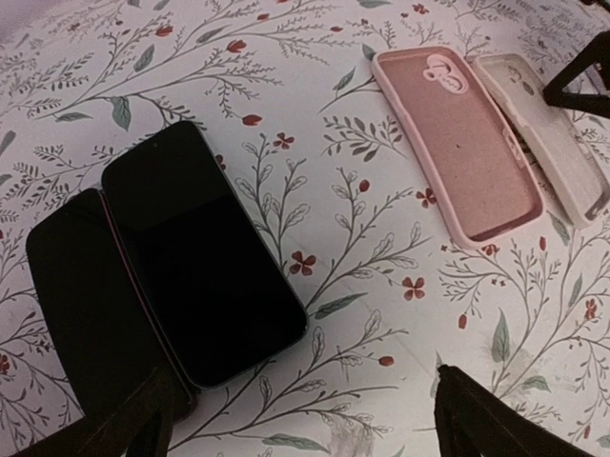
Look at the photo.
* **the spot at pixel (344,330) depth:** 161 millimeters.
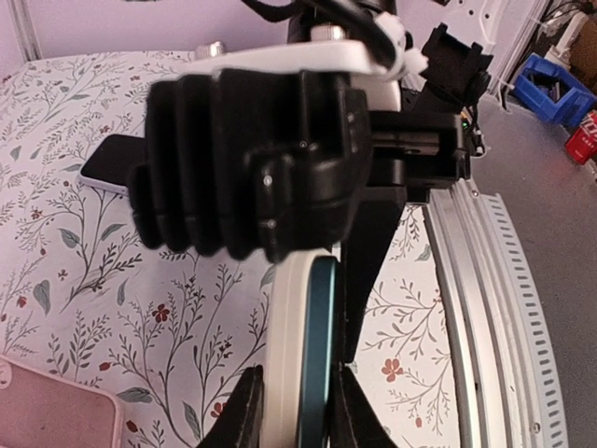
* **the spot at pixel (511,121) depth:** 511 millimeters.
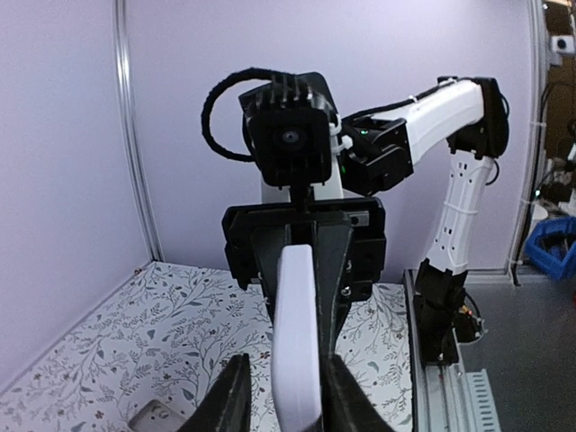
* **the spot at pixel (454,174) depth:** 422 millimeters.
